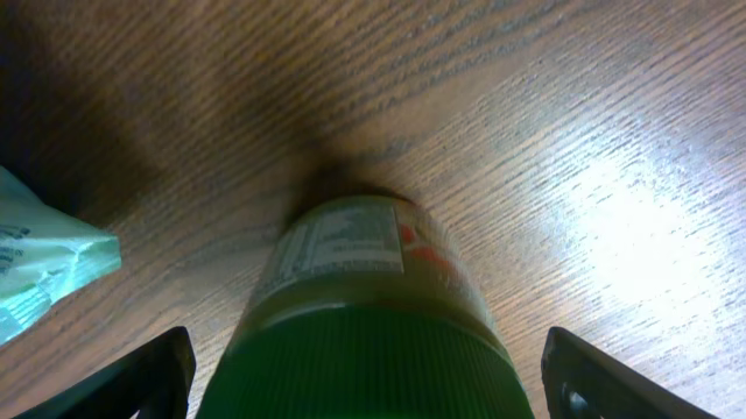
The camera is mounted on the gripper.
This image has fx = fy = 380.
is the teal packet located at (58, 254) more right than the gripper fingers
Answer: nope
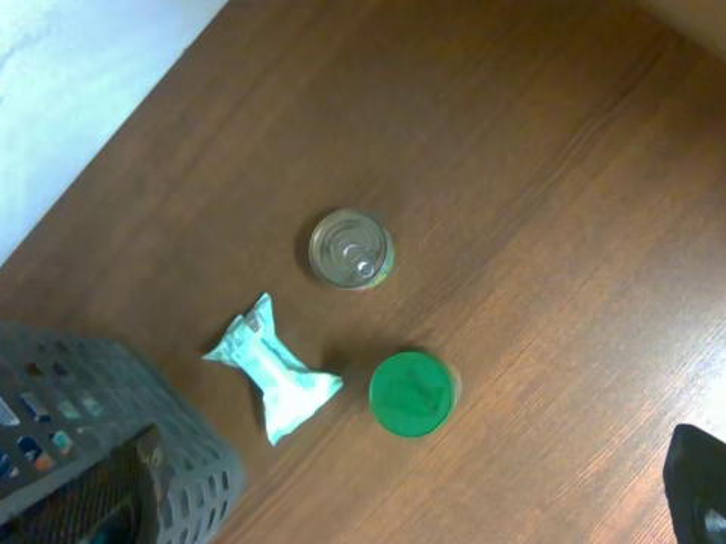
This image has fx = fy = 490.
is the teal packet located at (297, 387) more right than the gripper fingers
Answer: nope
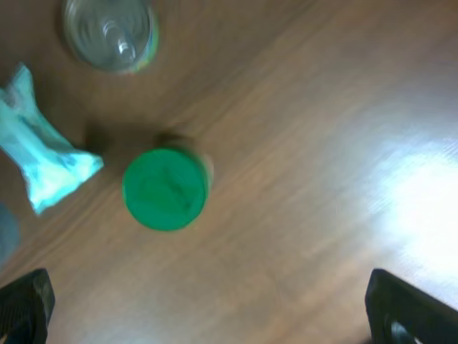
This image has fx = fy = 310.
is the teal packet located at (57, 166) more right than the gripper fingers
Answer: nope
